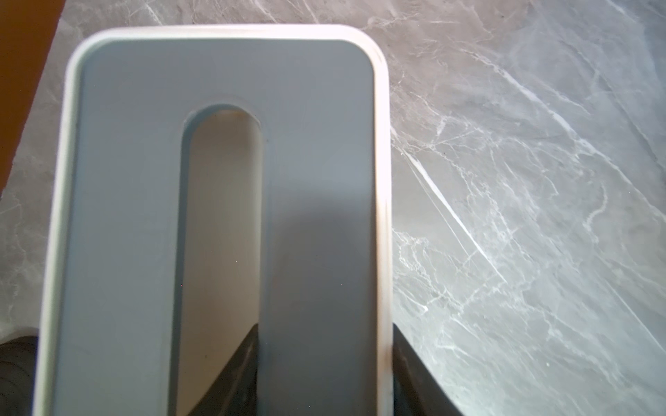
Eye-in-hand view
The point at <134, 184> or the point at <476, 29>: which one is farther away from the camera?
Answer:
The point at <476, 29>
Which one is less deep in the scene, the point at <373, 325> or the point at <600, 327>?
Answer:
The point at <373, 325>
Find the depth of the point at <129, 157>. Measure in centimeters.
Answer:
About 8.5 centimetres
How much farther away does the point at <427, 109> sit than the point at <76, 240> in centimeters?
Answer:
About 13.9 centimetres
